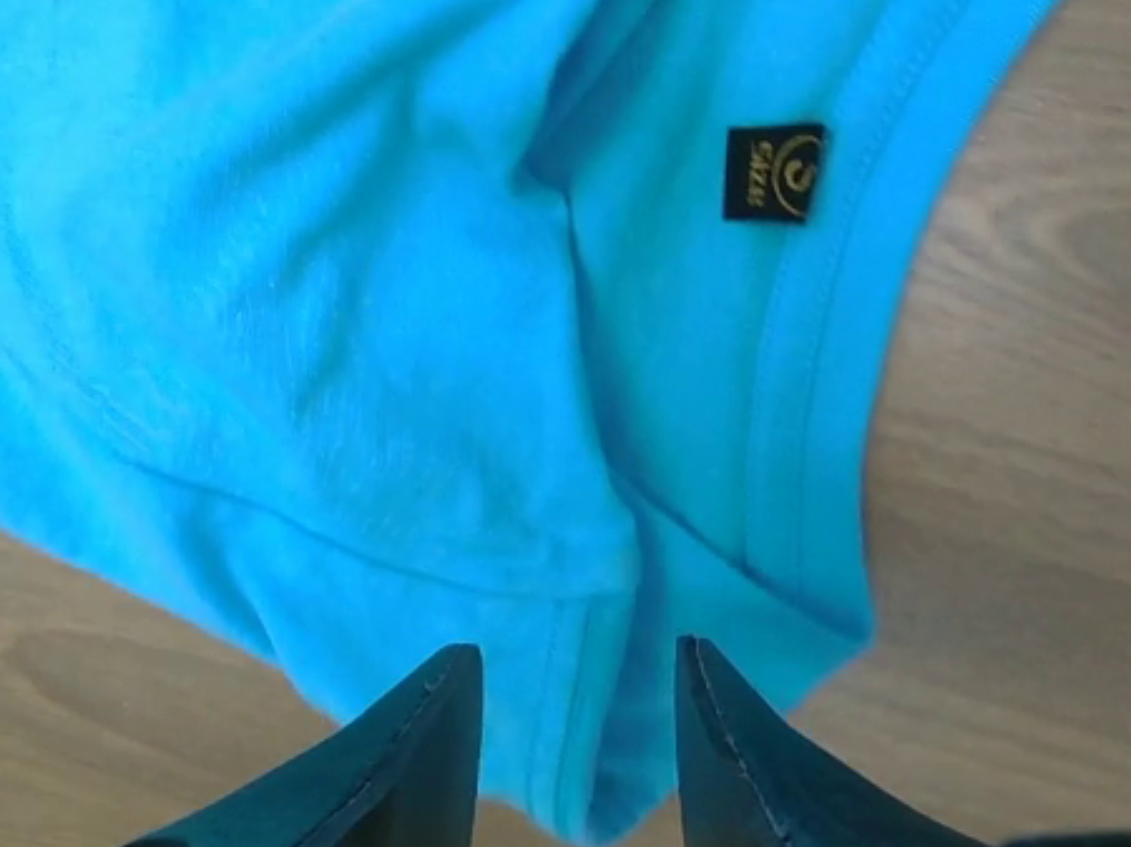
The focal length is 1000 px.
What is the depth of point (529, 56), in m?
0.155
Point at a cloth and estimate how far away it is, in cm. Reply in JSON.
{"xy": [295, 275], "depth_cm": 17.4}
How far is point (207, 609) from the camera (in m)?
0.202
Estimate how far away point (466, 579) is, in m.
0.197
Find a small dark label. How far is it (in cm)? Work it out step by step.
Location: (770, 177)
Edges: (772, 219), (776, 126)
Apparent span = √((776 − 772)² + (219 − 126)²) = 93 px
True span ≈ 1.5 cm
Depth = focal length × true span ÷ apparent span = 1000 × 1.5 ÷ 93 = 16.1 cm
